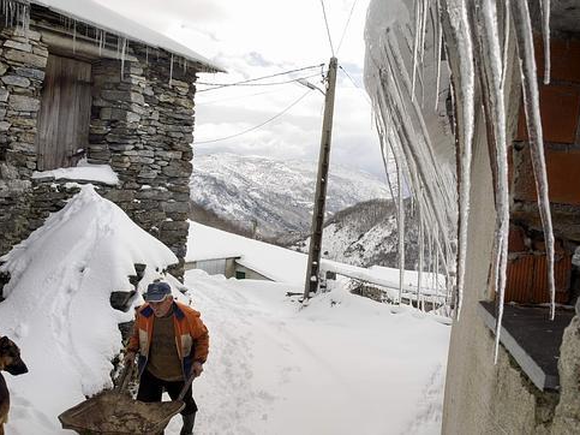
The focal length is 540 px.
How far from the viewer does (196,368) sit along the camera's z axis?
4.42 metres

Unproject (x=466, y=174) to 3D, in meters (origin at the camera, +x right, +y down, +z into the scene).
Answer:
(0.31, -0.08, 0.94)

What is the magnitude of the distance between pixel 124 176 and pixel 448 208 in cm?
642

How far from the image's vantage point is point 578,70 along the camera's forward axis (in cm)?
173

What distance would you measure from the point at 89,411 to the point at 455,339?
289 cm

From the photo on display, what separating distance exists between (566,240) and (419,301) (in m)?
0.56

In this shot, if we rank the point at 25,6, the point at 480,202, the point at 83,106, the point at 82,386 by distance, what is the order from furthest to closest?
the point at 83,106
the point at 25,6
the point at 82,386
the point at 480,202

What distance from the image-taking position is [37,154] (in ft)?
22.7

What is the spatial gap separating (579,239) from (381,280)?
40.9ft

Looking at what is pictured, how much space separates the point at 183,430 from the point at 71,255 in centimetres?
241

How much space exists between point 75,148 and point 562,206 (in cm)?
688

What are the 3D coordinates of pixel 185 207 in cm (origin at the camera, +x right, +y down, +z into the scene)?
(-165, -16, 855)

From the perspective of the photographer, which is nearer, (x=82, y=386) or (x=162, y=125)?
(x=82, y=386)

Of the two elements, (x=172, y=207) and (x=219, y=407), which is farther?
(x=172, y=207)

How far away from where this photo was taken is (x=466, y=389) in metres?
2.15

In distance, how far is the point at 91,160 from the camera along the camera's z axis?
7.54 metres

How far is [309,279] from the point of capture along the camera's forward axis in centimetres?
1177

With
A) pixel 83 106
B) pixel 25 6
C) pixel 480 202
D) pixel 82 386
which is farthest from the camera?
pixel 83 106

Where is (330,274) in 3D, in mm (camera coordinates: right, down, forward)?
(1146, 1599, 15005)

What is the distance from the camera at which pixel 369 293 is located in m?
15.1

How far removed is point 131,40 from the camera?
7353mm

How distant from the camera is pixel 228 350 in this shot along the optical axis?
7.13 m
